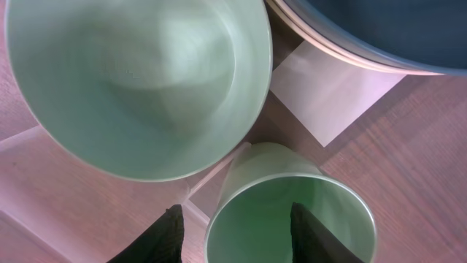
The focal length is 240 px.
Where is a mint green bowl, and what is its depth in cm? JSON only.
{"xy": [141, 71], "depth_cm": 15.2}
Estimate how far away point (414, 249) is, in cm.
21.6
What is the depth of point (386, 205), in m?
0.205
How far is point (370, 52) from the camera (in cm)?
8.9
